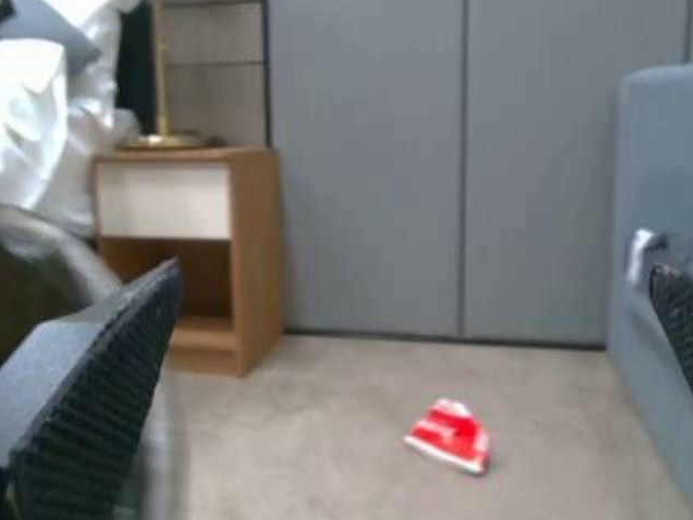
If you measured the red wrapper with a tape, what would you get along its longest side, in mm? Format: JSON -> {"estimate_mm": 146}
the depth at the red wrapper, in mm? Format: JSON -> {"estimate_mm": 1033}
